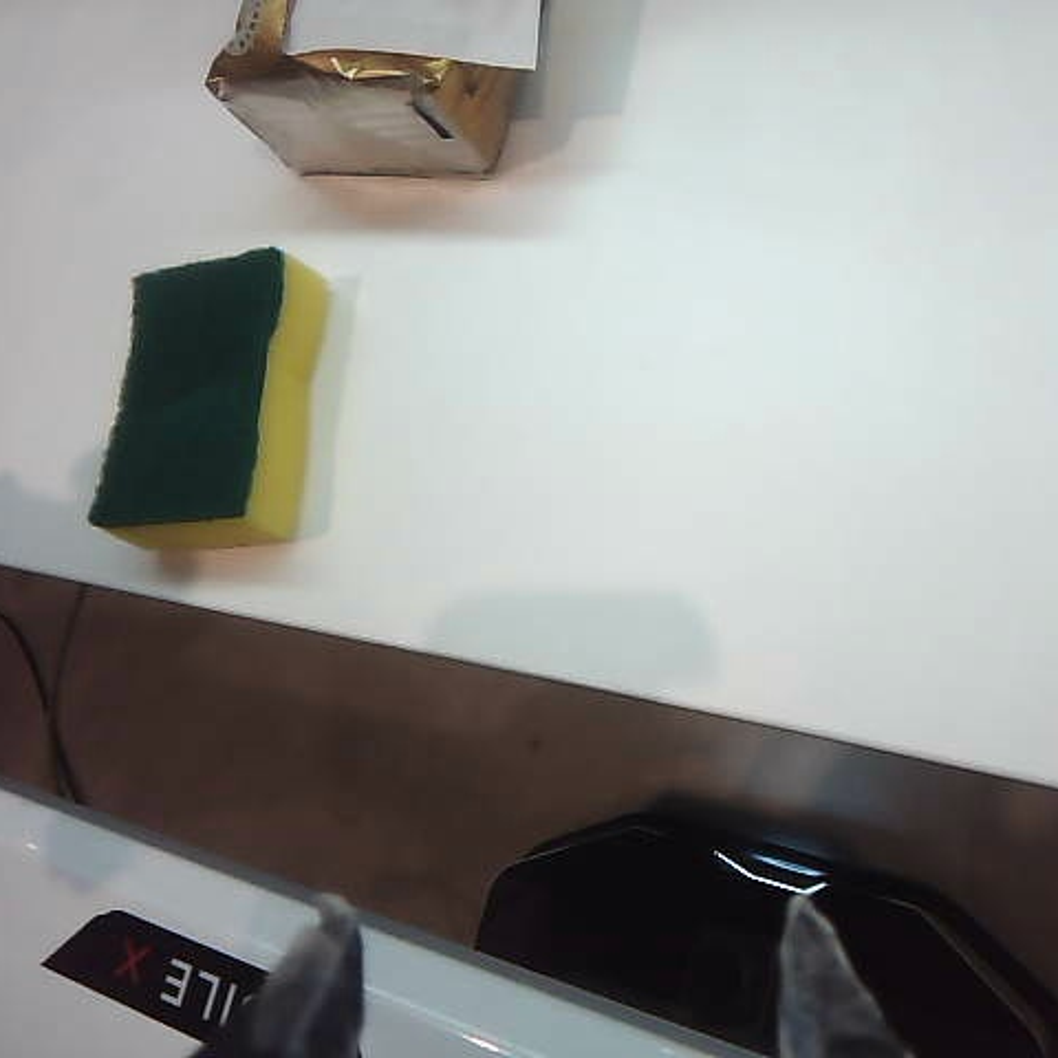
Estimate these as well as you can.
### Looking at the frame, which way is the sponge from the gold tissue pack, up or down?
down

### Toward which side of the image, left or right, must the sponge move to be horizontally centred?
right

